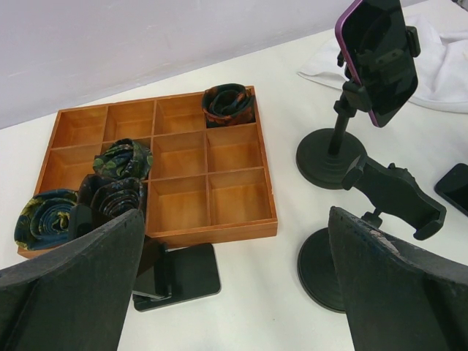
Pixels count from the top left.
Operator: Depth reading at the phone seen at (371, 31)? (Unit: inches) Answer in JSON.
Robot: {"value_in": 11.1}
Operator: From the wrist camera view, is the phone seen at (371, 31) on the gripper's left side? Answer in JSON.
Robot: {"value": false}
